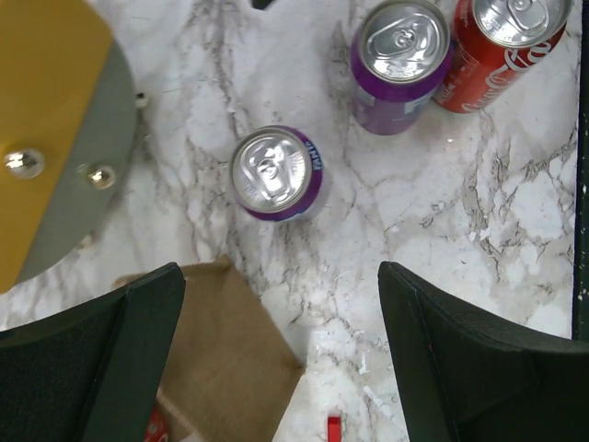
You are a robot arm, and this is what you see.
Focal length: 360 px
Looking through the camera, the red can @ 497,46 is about 211 mm away.
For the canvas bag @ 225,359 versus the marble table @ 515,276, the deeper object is the marble table.
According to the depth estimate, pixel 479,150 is 317 mm from the camera.
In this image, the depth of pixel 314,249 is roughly 339 mm.
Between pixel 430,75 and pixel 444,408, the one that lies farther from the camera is pixel 430,75.
